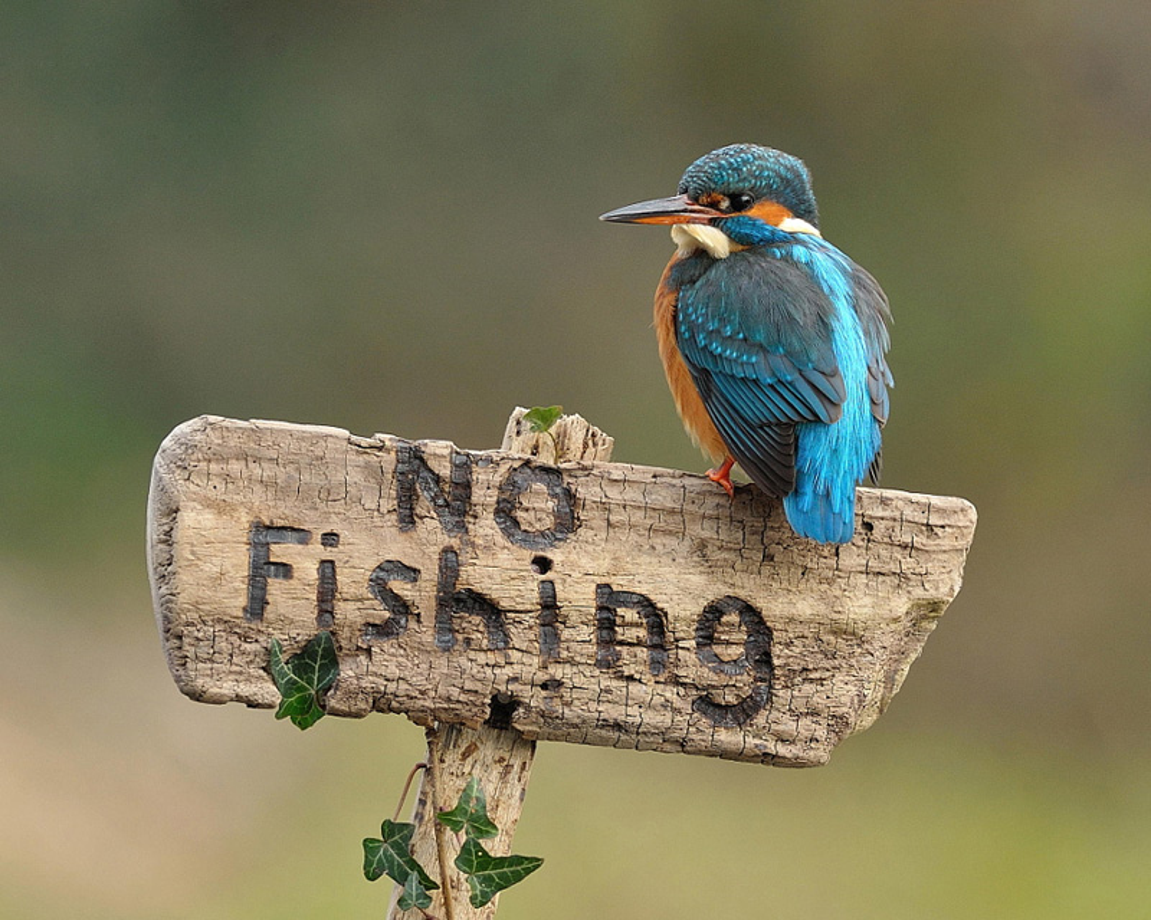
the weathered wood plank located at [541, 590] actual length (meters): 0.249
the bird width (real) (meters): 0.086
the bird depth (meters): 0.682
